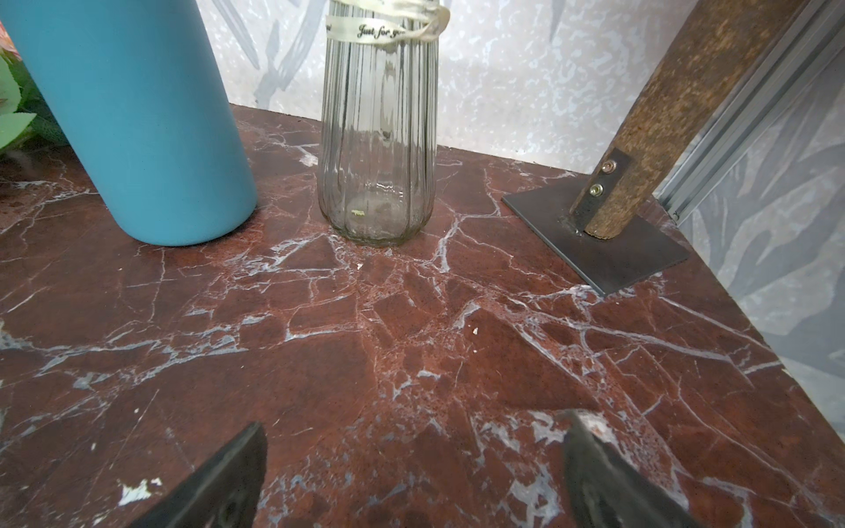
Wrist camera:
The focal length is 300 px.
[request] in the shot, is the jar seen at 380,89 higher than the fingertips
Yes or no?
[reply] yes
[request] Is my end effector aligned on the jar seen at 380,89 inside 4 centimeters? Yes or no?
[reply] no
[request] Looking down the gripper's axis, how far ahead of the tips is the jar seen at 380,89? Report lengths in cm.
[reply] roughly 14.4 centimeters
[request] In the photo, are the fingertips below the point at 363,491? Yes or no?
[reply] no
